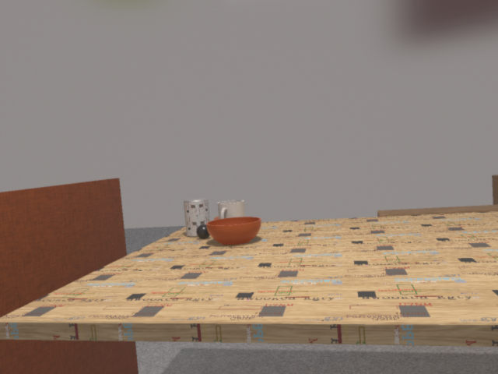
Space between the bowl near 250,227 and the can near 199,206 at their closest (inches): 3
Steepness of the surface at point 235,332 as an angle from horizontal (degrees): 90
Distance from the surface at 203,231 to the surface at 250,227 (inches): 7
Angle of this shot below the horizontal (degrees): 4
